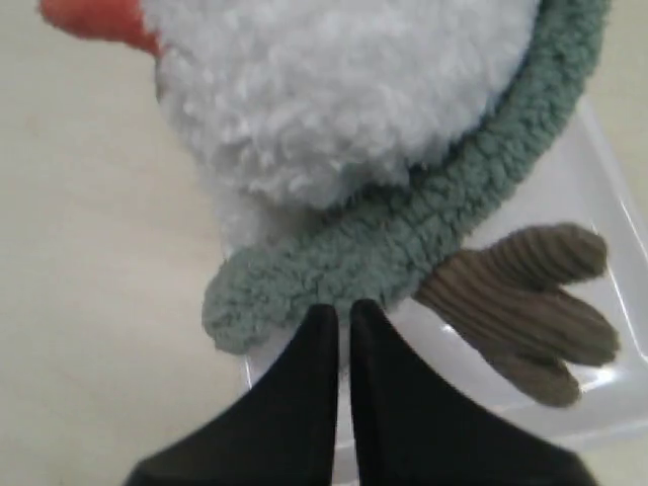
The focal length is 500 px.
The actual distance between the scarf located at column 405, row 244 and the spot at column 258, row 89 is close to 6 cm.
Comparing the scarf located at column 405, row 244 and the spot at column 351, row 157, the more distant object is the scarf located at column 405, row 244.
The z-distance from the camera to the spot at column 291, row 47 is 10 cm.
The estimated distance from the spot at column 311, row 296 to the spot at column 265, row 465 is 9 cm.
